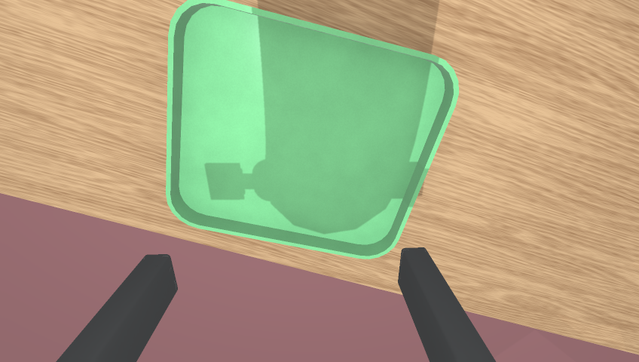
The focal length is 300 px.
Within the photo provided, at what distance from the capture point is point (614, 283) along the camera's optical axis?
244 mm

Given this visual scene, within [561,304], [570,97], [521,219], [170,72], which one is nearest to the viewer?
[170,72]

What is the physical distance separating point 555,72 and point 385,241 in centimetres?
14.6

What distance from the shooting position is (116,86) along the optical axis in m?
0.177

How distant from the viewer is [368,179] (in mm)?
200

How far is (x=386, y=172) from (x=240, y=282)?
0.148 meters

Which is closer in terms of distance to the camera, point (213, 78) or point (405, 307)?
point (213, 78)

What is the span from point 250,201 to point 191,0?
12.1cm

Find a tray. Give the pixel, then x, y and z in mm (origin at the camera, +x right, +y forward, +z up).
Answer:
(298, 129), at (-13, 185, 32)

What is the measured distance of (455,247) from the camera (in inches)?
8.98

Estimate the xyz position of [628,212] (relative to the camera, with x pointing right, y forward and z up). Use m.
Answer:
(0.223, 0.215, -0.023)

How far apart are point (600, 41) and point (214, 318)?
33.3 centimetres

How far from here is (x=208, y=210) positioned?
21.0 cm

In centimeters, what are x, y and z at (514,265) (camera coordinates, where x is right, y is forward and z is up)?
(15.4, 23.5, -6.6)

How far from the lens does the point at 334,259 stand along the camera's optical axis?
0.233 m

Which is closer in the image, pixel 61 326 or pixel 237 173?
pixel 237 173

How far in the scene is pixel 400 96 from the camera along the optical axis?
6.96 inches

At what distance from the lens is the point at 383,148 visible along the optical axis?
19.1 centimetres
